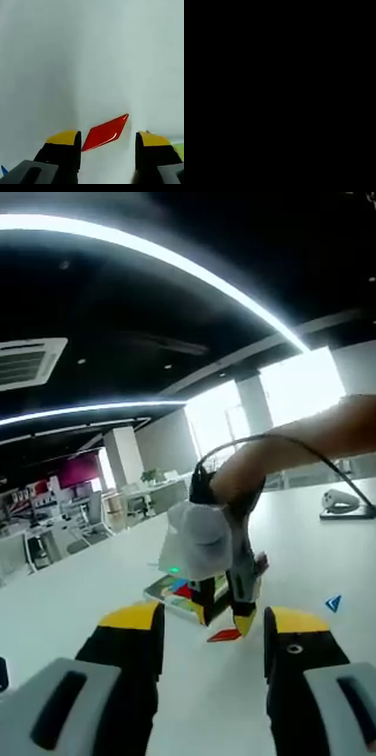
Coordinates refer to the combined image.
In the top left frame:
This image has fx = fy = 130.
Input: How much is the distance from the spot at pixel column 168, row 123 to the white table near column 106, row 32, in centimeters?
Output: 13.3
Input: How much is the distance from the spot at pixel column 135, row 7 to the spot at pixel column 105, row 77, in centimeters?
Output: 10.1
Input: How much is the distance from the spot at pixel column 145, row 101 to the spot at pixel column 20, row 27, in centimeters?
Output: 17.4
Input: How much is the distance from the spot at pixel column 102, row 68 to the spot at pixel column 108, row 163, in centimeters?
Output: 11.0
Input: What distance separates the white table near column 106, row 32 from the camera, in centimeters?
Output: 13.7
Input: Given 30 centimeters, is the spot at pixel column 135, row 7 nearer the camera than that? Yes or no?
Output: yes
